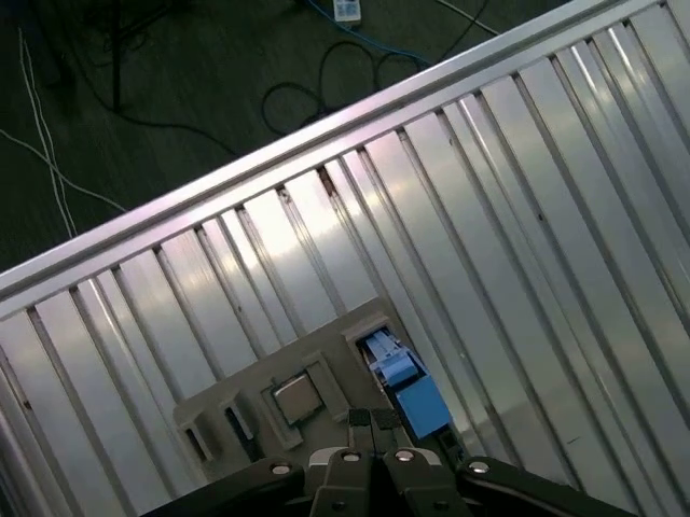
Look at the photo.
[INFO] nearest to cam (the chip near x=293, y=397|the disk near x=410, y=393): The disk.
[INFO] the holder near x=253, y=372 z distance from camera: 364 mm.
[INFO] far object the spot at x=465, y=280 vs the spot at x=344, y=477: The spot at x=465, y=280.
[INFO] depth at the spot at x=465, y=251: 388 mm.
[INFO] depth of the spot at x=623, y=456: 383 mm.
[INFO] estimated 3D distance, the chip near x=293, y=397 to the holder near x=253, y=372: 41 mm.
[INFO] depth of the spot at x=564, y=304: 387 mm.
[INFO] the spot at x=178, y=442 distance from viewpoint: 368 mm.
